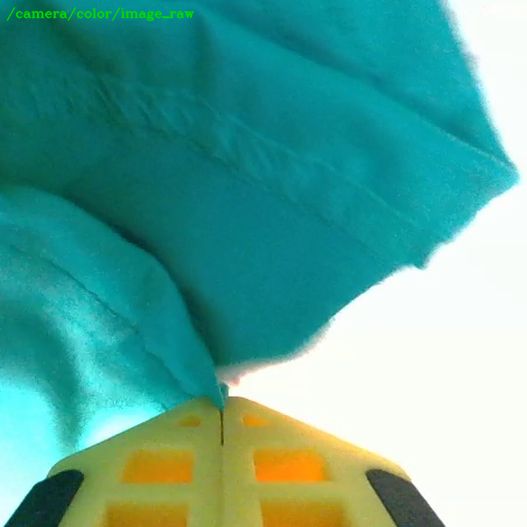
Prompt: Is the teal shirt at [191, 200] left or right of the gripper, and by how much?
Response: left 0.6cm

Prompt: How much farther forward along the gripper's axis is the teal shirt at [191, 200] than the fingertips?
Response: 1.3cm

